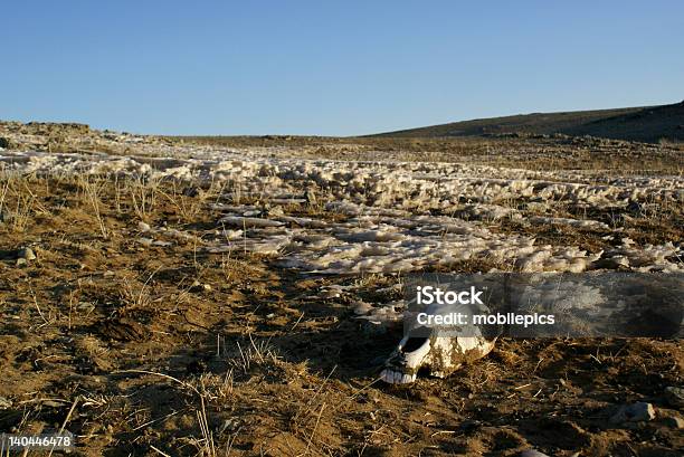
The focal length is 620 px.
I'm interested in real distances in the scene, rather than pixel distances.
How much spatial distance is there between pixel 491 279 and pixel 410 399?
6.43ft

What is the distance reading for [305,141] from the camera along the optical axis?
36.3 meters

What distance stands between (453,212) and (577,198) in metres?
2.89

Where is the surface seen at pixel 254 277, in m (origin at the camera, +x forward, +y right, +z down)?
(5.24, -0.74, 0.42)

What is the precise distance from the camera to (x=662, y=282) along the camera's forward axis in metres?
5.12

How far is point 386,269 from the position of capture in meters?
5.52

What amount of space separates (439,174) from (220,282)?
9.40 meters

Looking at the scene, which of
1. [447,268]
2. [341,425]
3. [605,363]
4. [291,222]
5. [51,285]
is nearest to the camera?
[341,425]

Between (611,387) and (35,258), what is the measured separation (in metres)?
4.41

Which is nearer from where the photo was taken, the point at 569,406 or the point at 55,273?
the point at 569,406

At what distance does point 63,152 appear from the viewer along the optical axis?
39.0ft

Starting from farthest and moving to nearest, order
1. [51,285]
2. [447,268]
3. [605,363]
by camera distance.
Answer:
[447,268] > [51,285] > [605,363]

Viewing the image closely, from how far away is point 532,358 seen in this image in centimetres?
400

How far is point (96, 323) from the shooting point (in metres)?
4.01

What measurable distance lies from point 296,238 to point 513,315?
2723mm

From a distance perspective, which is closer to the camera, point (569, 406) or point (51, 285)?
point (569, 406)

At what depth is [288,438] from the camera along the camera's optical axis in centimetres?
287

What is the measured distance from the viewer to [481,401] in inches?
136

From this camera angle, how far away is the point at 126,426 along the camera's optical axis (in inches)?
115

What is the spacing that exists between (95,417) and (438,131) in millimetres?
64380

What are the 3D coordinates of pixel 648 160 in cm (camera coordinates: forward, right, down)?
(2489, 1235, -274)

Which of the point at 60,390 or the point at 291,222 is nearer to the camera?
the point at 60,390

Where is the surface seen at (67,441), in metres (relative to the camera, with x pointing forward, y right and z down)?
(2.78, -1.23, 0.96)
